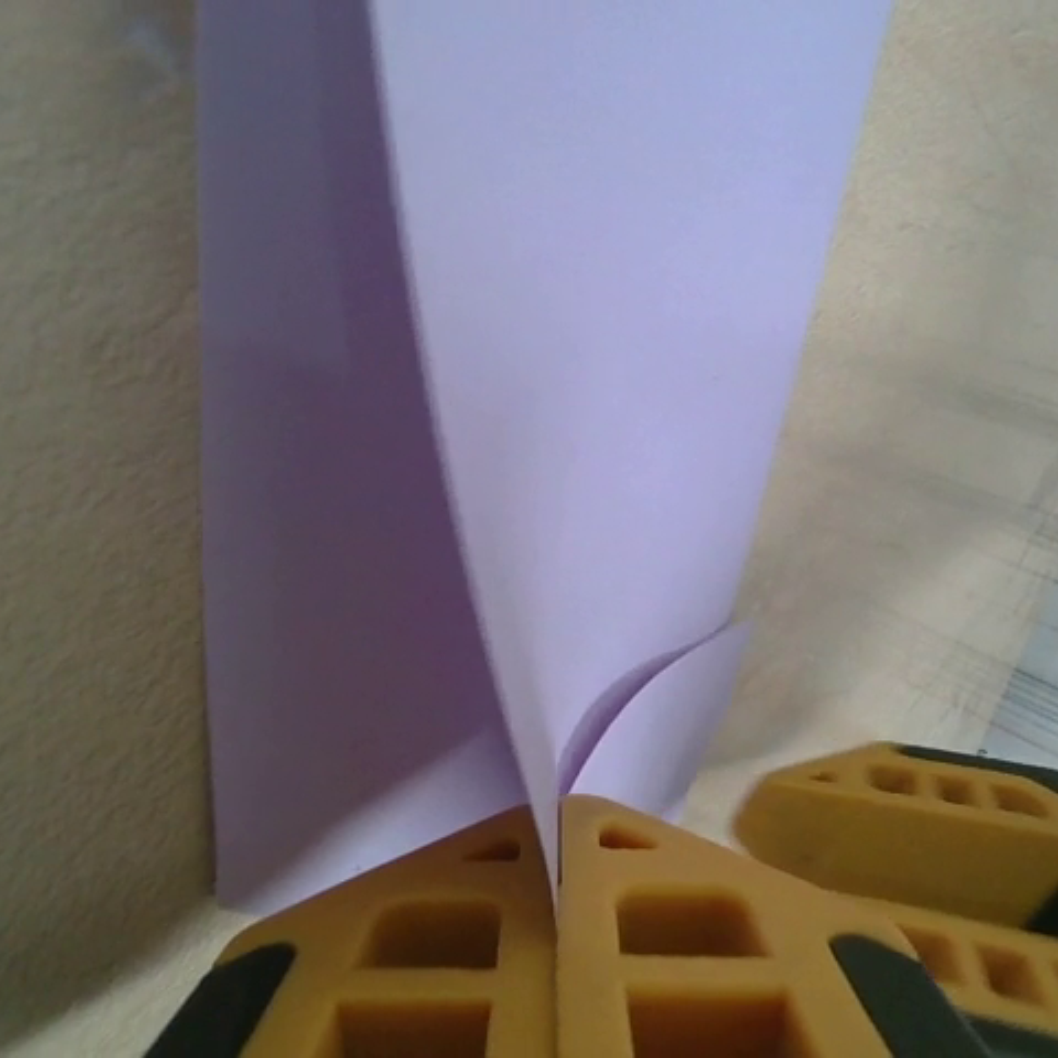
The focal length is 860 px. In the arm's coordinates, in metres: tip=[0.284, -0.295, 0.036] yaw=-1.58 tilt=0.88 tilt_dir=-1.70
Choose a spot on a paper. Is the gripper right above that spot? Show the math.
Paper: at (600, 331)
Going straight down, the gripper lands at: (445, 761)
Gap right in the picture ≈ 0.027 m
Gap up in the picture ≈ 0.047 m
Picture right, in the arm's axes = (cos(yaw), sin(yaw)) = (cos(-1.58), sin(-1.58)) = (-0.009, -1.000)
Picture up, in the arm's axes = (-sin(yaw), cos(yaw)) = (1.000, -0.009)
Move = gap right * picture right + gap up * picture up = 0.027 * (-0.009, -1.000) + 0.047 * (1.000, -0.009) = (0.047, -0.027) m
New position = tip + move = (0.284, -0.295) + (0.047, -0.027) = (0.331, -0.322) m
Length of the move = sqrt(0.047^2 + (-0.027)^2) = 0.054 m
Lined up (within 0.02 m)? 0.054 >= 0.02, so no
